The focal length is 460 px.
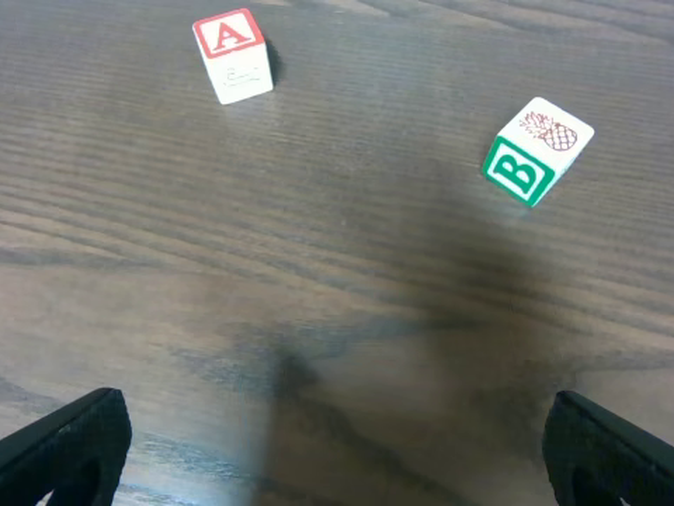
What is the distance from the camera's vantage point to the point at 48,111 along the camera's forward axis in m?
0.246

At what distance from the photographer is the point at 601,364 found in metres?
0.182

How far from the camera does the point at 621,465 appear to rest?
7.1 cm

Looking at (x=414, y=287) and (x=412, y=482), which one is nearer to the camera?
(x=412, y=482)

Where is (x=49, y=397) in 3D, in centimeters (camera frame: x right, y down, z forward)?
(-11.5, 5.8, 18.0)

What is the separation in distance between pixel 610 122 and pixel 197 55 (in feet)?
0.749

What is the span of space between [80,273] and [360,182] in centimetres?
13.5

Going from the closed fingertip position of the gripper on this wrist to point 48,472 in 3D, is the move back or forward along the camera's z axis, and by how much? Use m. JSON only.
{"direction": "back", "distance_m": 0.025}

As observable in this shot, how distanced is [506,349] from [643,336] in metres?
0.057

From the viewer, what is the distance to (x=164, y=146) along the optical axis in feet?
0.765

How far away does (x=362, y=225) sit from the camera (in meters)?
0.211

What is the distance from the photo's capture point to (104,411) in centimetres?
8.8

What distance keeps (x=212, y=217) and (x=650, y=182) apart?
210 mm

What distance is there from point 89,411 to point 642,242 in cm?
22.3

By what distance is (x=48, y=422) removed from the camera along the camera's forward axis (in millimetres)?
75

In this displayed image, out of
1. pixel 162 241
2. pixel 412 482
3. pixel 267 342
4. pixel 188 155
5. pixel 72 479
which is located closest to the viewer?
pixel 72 479

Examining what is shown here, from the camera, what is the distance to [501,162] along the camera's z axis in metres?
0.206

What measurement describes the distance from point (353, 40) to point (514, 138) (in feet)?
0.402

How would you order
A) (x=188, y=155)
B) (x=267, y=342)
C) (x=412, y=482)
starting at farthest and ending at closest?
(x=188, y=155)
(x=267, y=342)
(x=412, y=482)

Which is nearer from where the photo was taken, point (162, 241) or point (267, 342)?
point (267, 342)

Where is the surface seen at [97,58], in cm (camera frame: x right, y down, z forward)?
(-14.0, -11.4, 26.3)

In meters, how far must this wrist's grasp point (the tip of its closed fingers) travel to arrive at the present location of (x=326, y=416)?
0.085

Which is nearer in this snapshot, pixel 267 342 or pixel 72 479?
pixel 72 479

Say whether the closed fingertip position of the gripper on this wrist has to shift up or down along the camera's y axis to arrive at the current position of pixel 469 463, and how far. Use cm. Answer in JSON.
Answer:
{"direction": "down", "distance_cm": 4.3}

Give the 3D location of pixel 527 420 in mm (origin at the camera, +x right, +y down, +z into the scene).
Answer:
(72, 64, 173)

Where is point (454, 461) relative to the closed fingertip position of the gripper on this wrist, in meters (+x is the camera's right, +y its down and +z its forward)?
(0.045, 0.043, 0.073)

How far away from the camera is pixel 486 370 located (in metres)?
0.182
